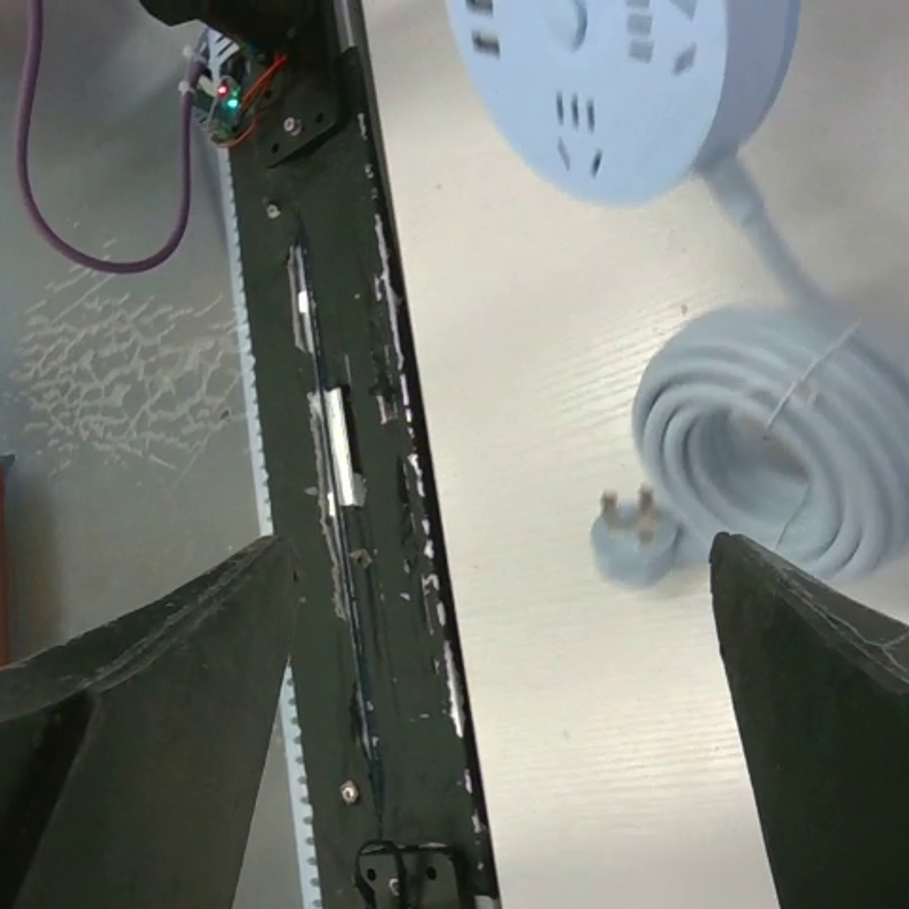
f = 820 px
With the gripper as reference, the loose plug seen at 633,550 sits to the right.
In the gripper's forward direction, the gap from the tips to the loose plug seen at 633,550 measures 12 cm.
